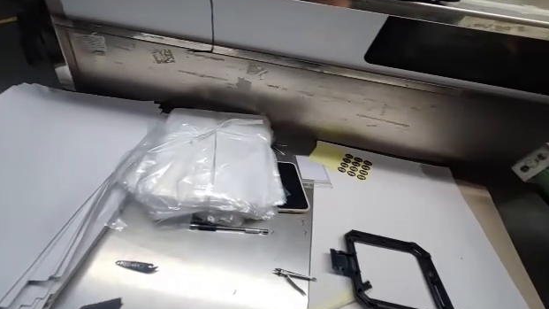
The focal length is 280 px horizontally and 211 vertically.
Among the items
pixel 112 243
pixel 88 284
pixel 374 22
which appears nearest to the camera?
pixel 88 284

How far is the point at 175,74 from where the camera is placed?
1.913 ft

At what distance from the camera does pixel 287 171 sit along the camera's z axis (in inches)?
23.50

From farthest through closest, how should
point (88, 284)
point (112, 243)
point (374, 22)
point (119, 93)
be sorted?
point (119, 93) > point (374, 22) > point (112, 243) > point (88, 284)

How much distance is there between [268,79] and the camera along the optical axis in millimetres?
578

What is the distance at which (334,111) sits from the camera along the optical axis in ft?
2.070

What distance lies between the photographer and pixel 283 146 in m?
0.670

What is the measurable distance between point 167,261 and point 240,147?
10.50 inches

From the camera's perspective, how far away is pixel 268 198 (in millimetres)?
469

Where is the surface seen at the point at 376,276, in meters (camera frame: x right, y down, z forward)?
(0.149, 0.241, 0.476)

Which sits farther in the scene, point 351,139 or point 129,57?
point 351,139

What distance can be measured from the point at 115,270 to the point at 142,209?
0.378 feet

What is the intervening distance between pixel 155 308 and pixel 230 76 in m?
0.529

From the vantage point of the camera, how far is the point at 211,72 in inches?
22.48

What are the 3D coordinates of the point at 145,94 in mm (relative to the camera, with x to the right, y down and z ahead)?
(-318, -198, 642)

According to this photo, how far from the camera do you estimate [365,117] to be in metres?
0.640

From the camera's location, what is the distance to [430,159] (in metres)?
0.734

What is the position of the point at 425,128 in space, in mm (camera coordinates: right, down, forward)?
(328, -80, 670)

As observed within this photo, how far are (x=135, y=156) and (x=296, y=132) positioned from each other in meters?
0.380

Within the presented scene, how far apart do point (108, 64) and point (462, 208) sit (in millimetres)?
864

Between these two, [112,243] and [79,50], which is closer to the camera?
[112,243]

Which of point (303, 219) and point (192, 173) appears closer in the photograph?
point (192, 173)

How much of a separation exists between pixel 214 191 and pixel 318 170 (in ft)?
0.893
